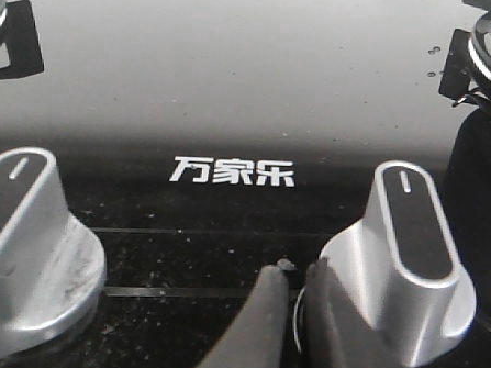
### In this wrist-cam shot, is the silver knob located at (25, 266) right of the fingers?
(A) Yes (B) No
B

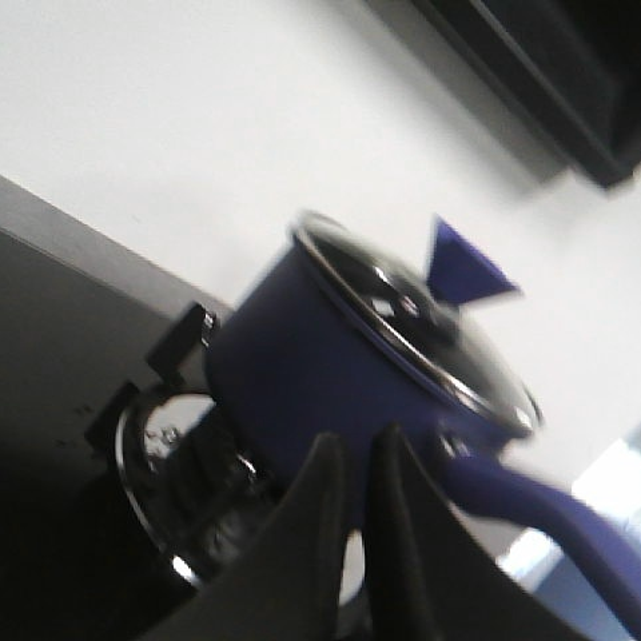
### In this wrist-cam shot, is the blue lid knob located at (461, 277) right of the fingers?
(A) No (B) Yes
B

